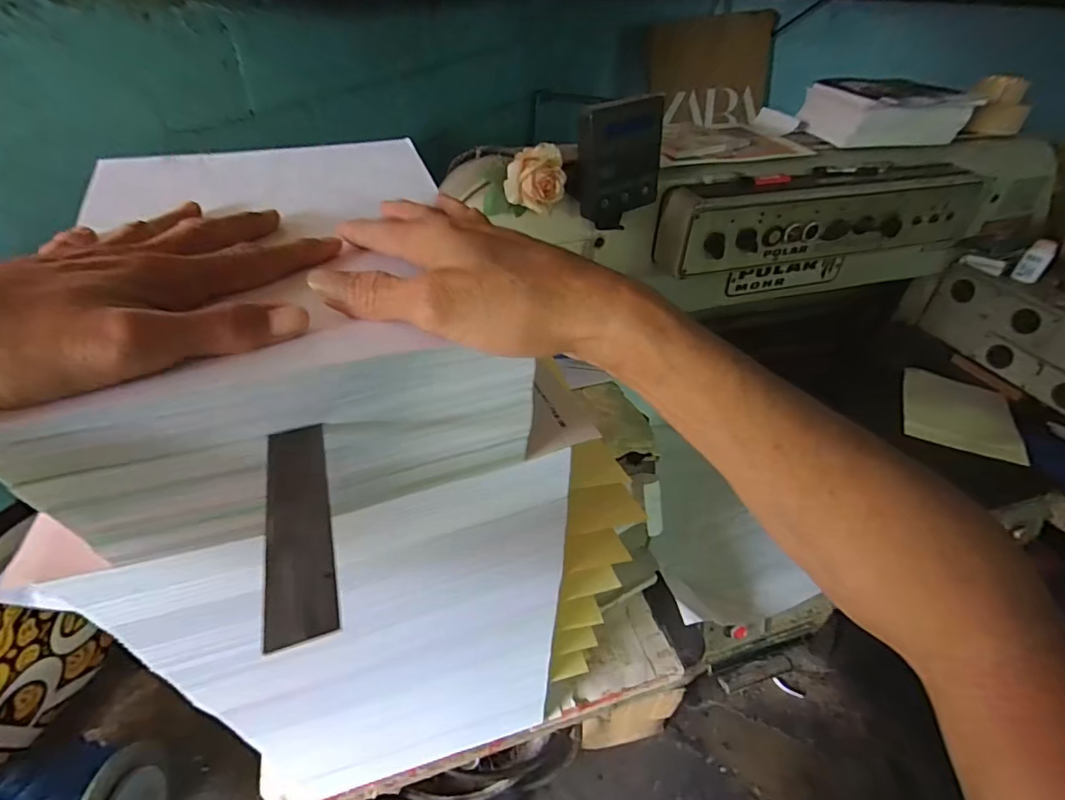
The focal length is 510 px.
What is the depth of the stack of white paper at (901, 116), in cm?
92.6
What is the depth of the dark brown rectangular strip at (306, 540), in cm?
18.9
